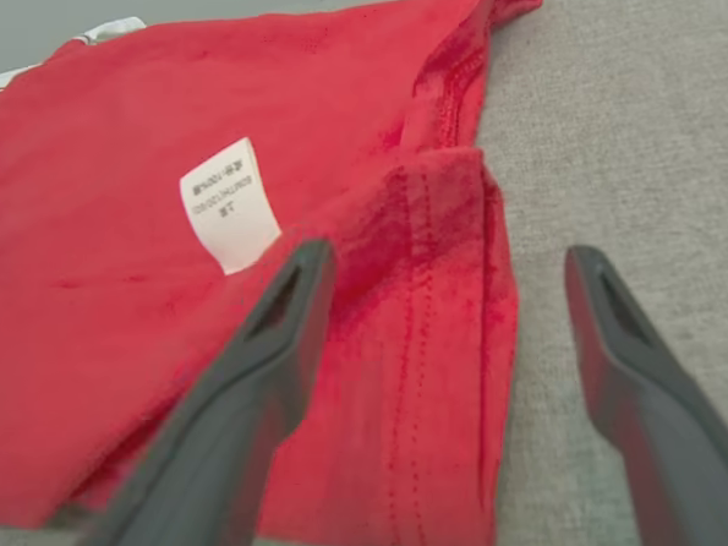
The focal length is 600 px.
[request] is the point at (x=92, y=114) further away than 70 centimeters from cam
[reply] No.
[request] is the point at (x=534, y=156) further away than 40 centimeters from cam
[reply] No.
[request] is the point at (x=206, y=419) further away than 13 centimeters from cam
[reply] No.
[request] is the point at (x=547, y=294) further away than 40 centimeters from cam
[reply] No.
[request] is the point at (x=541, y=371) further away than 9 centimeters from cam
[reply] Yes.
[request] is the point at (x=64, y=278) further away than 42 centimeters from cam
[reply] No.
